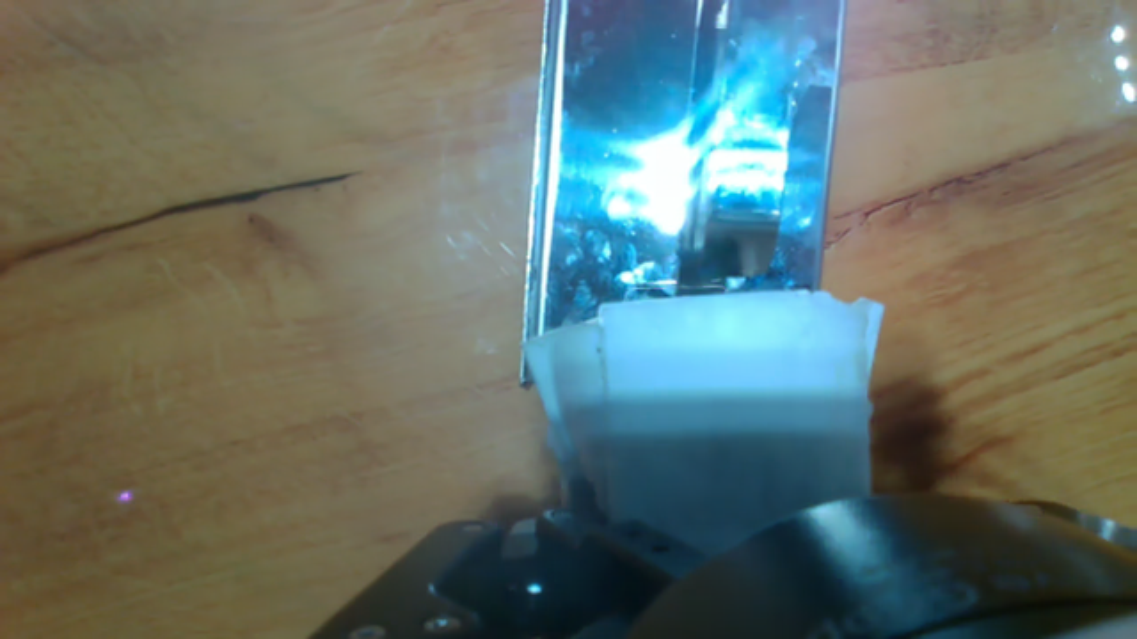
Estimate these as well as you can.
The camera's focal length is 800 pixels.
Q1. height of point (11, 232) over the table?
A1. 0.000 m

